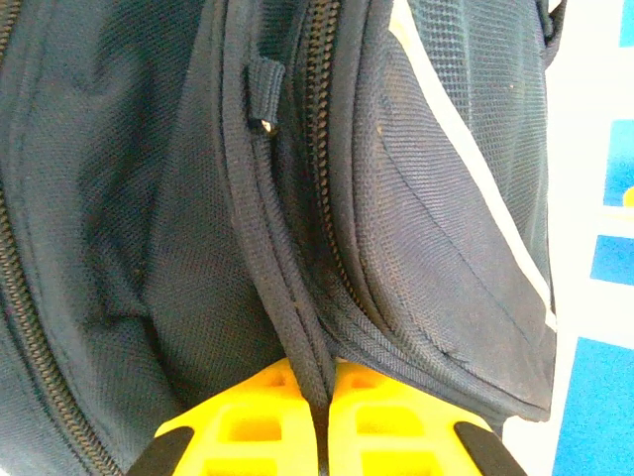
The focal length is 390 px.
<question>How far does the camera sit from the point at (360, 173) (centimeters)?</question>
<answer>Roughly 7.7 cm.</answer>
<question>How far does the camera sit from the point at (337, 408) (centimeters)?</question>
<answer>Roughly 6.9 cm.</answer>
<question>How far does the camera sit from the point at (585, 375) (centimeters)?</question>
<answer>Roughly 66.7 cm.</answer>
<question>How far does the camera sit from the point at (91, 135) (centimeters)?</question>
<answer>Roughly 8.9 cm.</answer>
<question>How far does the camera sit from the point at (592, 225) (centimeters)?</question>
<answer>Roughly 76.1 cm.</answer>
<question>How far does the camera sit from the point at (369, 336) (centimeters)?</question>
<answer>Roughly 9.2 cm.</answer>
